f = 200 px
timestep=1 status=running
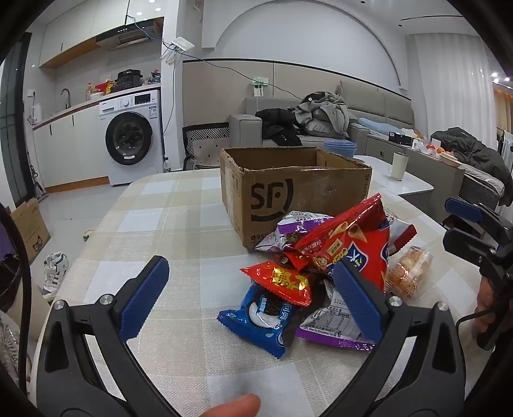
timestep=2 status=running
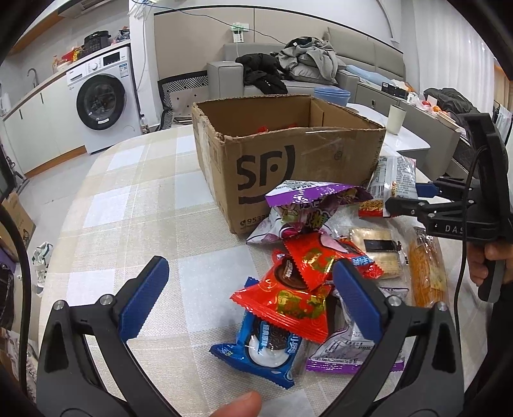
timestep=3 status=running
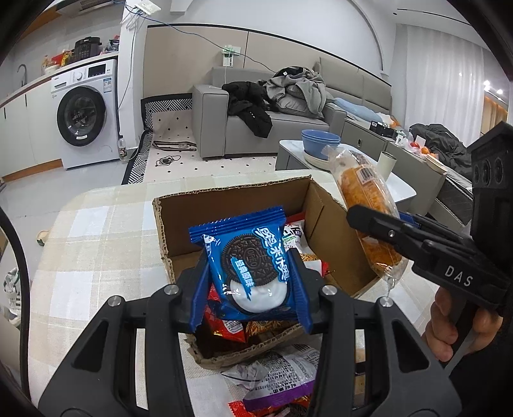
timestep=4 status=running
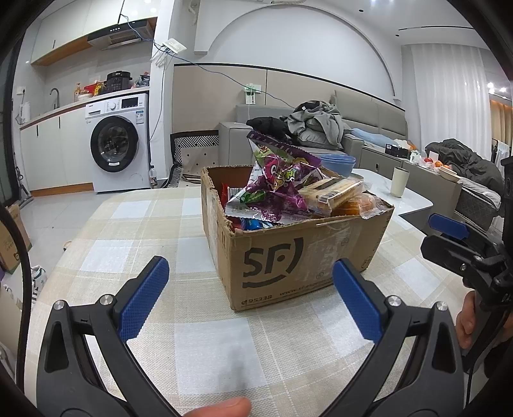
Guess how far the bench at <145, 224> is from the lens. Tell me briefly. About 38.9 cm.
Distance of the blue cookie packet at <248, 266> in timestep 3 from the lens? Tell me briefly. Approximately 10.2 cm.
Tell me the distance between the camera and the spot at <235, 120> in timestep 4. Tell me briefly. Roughly 231.3 cm from the viewpoint.
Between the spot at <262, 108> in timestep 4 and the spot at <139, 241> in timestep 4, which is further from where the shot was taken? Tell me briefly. The spot at <262, 108> in timestep 4, it's more distant.
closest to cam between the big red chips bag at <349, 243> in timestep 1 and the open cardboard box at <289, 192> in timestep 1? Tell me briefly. Looks like the big red chips bag.
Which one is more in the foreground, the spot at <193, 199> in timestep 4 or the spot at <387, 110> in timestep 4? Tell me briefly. The spot at <193, 199> in timestep 4 is in front.
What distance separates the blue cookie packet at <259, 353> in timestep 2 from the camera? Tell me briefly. It's roughly 12.4 cm from the lens.
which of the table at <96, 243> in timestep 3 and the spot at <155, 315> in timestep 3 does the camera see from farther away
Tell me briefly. The table at <96, 243> in timestep 3.
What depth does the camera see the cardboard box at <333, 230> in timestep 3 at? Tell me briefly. 28.6 cm.
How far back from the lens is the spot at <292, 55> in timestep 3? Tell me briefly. Somewhere near 199.9 cm.
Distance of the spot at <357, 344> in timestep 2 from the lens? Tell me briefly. Its depth is about 10.8 cm.
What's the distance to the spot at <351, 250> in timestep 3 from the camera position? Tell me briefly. Its depth is about 25.5 cm.
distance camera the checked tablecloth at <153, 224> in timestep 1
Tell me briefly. Depth: 37.5 cm.
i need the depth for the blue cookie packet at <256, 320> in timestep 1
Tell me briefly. Around 17.0 cm.
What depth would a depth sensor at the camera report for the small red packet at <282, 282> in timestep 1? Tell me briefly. That's 19.6 cm.
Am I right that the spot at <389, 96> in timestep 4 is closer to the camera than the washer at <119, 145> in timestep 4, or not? No
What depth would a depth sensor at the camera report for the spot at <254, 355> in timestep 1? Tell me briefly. I'd estimate 15.9 cm.
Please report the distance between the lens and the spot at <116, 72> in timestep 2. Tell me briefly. I'd estimate 123.5 cm.
